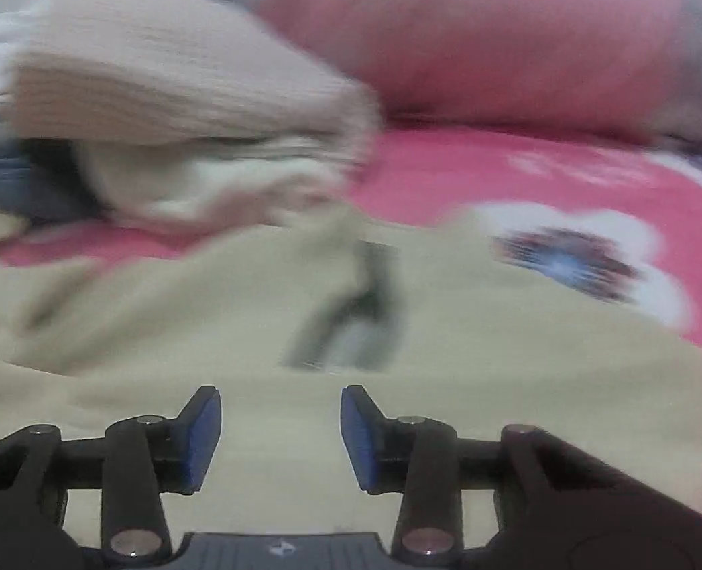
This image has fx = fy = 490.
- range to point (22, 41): 0.32 meters
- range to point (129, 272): 0.35 meters
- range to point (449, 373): 0.28 meters
